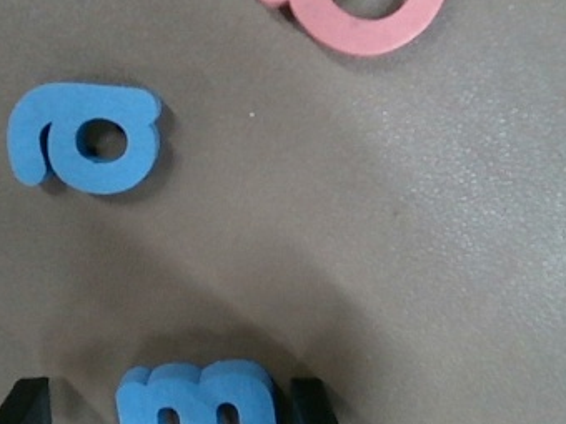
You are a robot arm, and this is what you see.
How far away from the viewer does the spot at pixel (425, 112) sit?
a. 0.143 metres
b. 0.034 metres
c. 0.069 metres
a. 0.143 metres
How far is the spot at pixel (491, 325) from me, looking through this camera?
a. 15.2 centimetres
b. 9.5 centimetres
a. 15.2 centimetres
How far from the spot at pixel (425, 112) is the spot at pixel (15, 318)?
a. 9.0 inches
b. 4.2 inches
b. 4.2 inches
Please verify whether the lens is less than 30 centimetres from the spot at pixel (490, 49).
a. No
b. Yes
b. Yes
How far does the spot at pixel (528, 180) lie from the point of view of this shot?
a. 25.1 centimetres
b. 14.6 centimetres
b. 14.6 centimetres
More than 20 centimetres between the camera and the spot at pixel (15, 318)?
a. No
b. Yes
a. No
